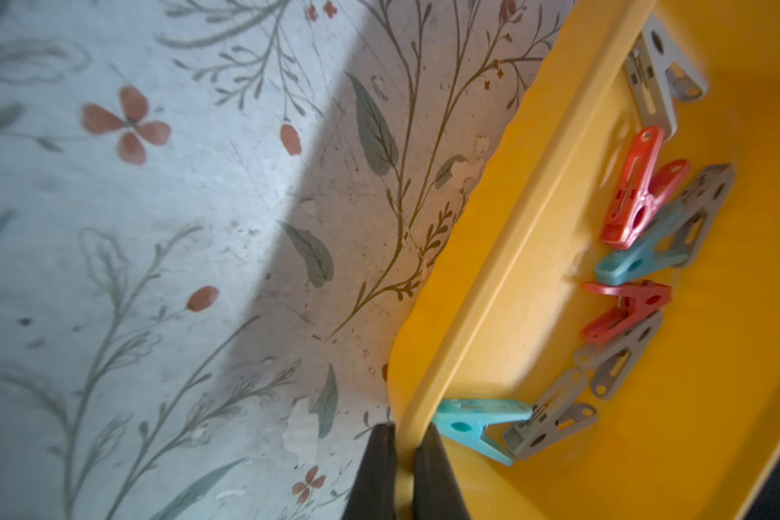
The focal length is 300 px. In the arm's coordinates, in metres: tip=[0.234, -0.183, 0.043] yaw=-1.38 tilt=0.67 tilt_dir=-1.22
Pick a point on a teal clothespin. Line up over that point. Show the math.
Teal clothespin: pixel (464, 417)
Where the gripper would land: (357, 368)
Error right in the picture ≈ 0.041 m
Error up in the picture ≈ -0.031 m
Picture right, in the arm's axes = (cos(yaw), sin(yaw)) = (cos(-1.38), sin(-1.38)) = (0.190, -0.982)
Picture up, in the arm's axes = (-sin(yaw), cos(yaw)) = (0.982, 0.190)
Move = error right × picture right + error up × picture up = 0.041 × (0.190, -0.982) + (-0.031) × (0.982, 0.190) = (-0.023, -0.046) m
New position = tip + move = (0.234, -0.183) + (-0.023, -0.046) = (0.211, -0.229) m
Length of the move = √((-0.023)² + (-0.046)²) = 0.051 m
Lined up to begin with (within 0.02 m)? 0.051 ≥ 0.02, so no
